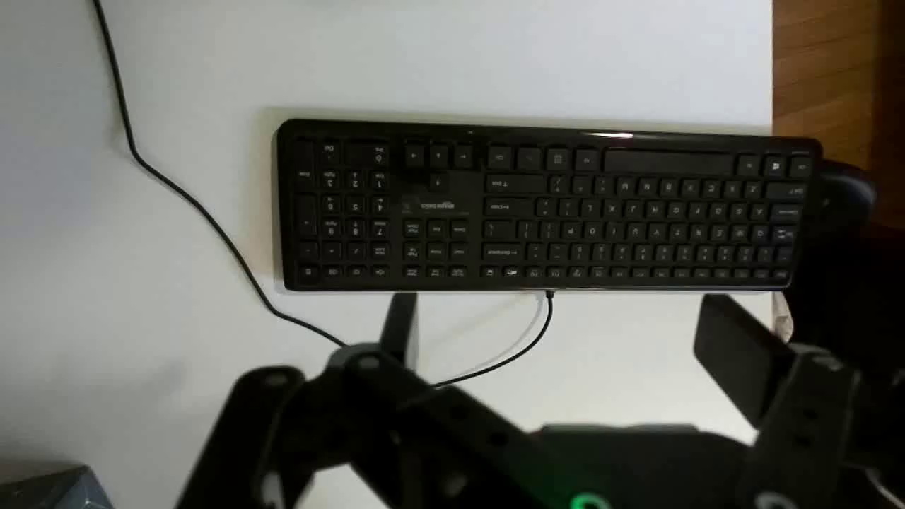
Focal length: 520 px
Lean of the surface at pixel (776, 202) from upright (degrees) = 87
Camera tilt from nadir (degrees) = 21
